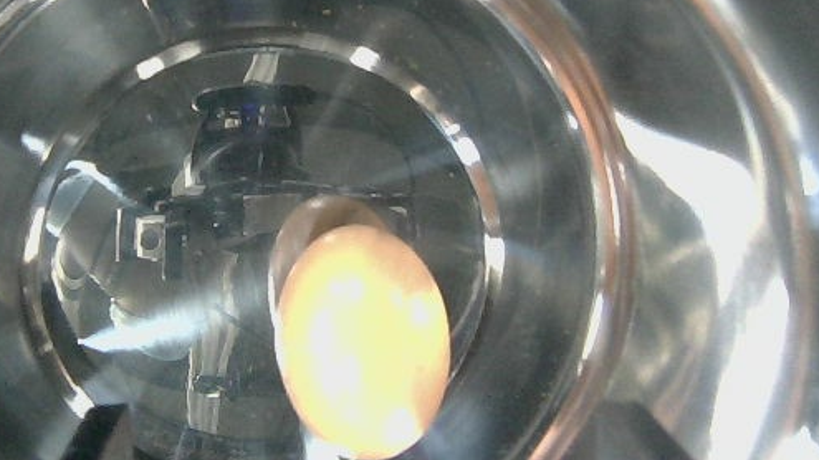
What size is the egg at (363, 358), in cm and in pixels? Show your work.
True size ~ 5.2 cm
Endpoints: (363, 225), (363, 459)
Size in the image = 459 - 225 = 234 px
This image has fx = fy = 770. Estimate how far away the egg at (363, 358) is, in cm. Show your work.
Depth = focal length * true size / size in the image = 770 * 5.2 / 234 = 17.1 cm
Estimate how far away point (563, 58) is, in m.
0.229
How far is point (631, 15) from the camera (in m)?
0.198
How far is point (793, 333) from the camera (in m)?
0.179
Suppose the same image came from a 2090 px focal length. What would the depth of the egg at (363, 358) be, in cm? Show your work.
Depth = focal length * true size / size in the image = 2090 * 5.2 / 234 = 46.4 cm
